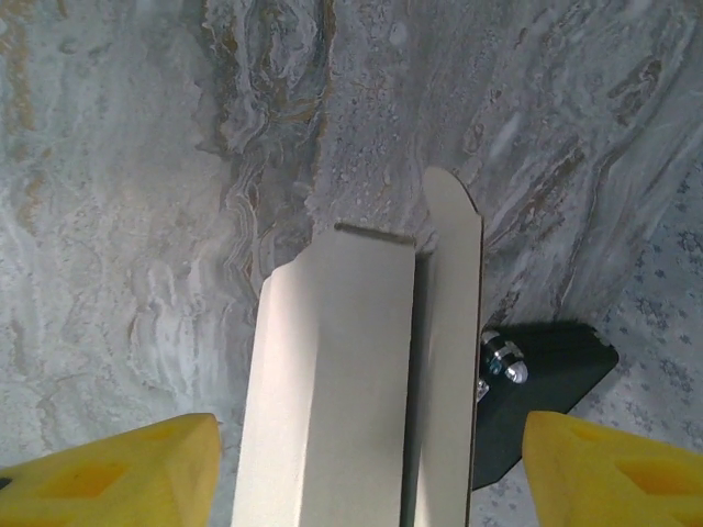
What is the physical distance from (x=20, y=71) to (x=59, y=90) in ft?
0.043

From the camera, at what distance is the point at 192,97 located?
0.197m

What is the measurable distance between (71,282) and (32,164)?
7.0cm

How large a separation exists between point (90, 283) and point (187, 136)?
102 millimetres

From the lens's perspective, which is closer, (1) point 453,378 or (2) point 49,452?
(1) point 453,378

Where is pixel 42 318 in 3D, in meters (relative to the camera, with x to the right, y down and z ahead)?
(-0.175, 0.030, 0.237)

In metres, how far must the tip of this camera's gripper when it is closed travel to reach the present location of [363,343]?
0.036

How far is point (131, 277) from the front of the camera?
0.244 m

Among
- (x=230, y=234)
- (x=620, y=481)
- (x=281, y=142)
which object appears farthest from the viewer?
(x=230, y=234)

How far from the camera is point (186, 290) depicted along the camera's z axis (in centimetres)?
26.7

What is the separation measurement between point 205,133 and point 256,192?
4.4cm

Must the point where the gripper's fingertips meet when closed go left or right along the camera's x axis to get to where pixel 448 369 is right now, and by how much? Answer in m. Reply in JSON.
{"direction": "right", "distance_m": 0.024}

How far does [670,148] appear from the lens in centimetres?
39.2

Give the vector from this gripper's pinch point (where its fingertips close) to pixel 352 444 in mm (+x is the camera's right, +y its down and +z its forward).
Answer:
(-3, 16, 29)

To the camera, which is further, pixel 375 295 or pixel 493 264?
pixel 493 264

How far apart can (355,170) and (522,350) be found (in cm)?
28.9

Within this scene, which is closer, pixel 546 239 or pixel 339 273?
pixel 339 273

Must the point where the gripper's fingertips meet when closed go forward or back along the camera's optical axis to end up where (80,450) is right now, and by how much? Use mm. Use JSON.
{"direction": "back", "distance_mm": 23}

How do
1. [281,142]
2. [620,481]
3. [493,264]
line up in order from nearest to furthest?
1. [620,481]
2. [281,142]
3. [493,264]

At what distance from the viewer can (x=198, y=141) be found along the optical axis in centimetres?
21.1

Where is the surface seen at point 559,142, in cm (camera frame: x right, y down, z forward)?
(15.3, -9.2, 32.2)

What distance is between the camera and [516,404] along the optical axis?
1.504 feet

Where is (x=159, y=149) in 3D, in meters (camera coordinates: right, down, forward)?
(-0.095, -0.055, 0.206)

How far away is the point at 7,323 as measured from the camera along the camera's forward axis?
9.07 inches

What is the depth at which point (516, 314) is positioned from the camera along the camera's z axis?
0.477 m

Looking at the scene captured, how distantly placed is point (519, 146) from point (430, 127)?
0.083 metres

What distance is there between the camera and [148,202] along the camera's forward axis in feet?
0.723
